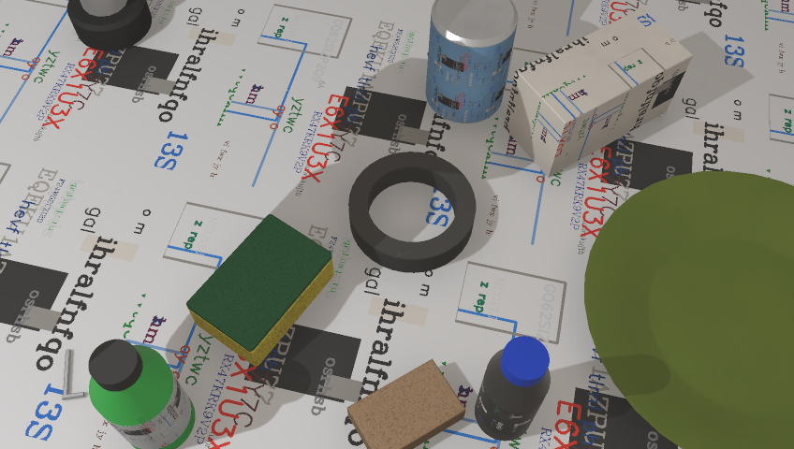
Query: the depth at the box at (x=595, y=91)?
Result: 66.5 centimetres
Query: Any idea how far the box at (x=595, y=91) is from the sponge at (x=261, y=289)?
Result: 32.1 centimetres
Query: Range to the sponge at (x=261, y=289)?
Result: 61.2 centimetres
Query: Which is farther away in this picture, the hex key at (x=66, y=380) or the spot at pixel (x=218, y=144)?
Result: the spot at pixel (x=218, y=144)
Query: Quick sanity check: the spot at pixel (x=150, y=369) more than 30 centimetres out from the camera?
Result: yep
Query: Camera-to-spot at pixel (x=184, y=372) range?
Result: 61.6 centimetres
